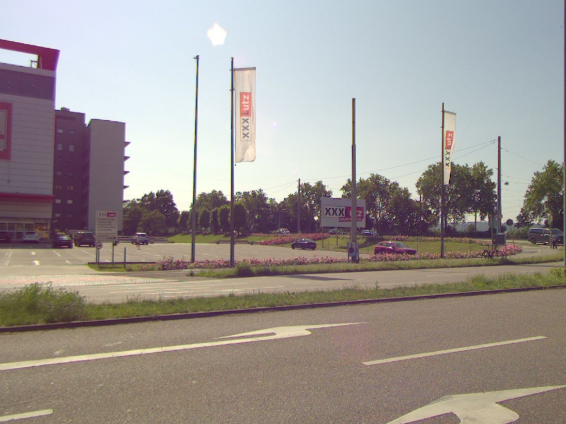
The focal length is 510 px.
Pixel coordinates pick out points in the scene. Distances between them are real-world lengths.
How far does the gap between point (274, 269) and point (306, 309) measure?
14957mm

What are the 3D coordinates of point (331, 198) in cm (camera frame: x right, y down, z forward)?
(744, -198, 7665)

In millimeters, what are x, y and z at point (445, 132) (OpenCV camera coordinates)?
(11755, -5510, 36143)

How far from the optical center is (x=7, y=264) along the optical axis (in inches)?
1101

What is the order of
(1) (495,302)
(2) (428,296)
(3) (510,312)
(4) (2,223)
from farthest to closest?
(4) (2,223)
(2) (428,296)
(1) (495,302)
(3) (510,312)

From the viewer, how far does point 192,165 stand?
34.5 meters

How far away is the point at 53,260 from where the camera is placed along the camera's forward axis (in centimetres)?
3143

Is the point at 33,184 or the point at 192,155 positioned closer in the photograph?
the point at 192,155

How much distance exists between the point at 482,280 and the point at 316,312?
6079 mm

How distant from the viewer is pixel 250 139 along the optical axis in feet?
94.2

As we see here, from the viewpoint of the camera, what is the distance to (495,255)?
31.1m

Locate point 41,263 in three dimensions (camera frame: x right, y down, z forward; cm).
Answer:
(-1307, 272, 2866)

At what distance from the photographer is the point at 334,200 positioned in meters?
76.9

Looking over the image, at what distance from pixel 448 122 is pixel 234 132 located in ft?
54.1

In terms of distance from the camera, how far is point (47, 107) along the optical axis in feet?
259

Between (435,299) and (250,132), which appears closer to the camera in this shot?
(435,299)

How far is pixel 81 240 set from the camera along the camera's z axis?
60.1 m

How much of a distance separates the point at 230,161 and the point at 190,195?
671 centimetres

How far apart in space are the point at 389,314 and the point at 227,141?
70.7 feet

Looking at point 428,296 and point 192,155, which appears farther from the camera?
point 192,155

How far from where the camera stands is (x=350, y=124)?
31496 mm

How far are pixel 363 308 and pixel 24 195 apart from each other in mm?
78885

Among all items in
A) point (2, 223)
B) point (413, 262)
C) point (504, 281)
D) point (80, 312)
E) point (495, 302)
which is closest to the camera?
point (80, 312)
